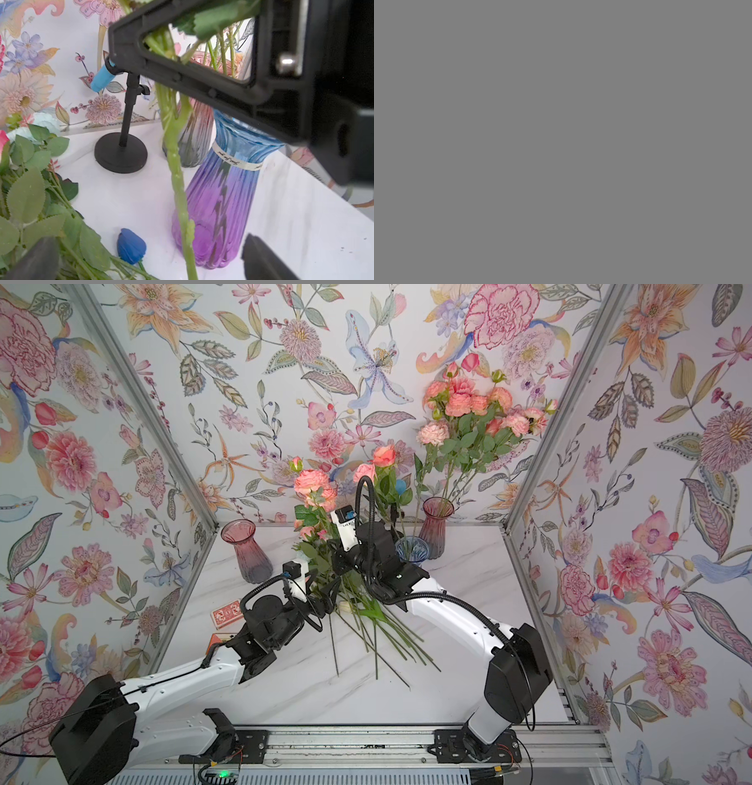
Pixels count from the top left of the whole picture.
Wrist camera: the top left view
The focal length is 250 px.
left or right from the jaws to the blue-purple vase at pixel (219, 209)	Right.
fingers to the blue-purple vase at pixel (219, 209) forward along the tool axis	17 centimeters.
